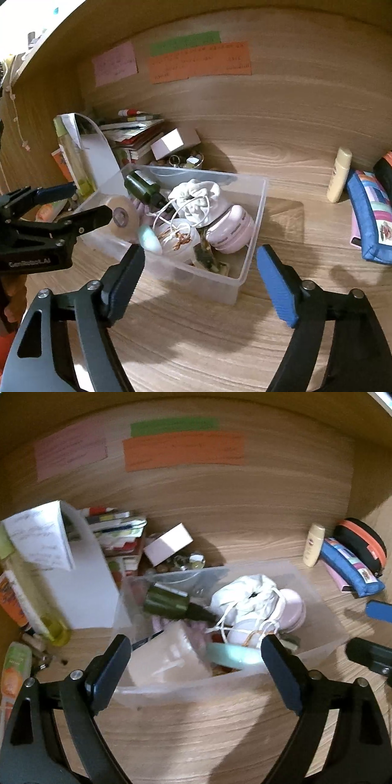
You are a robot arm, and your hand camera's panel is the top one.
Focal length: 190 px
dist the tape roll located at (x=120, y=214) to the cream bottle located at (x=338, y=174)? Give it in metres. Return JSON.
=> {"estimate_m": 0.339}
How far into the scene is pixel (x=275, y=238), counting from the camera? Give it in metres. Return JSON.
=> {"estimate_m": 0.242}
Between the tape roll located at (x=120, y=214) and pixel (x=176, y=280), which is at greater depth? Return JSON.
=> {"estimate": "tape roll located at (x=120, y=214)"}
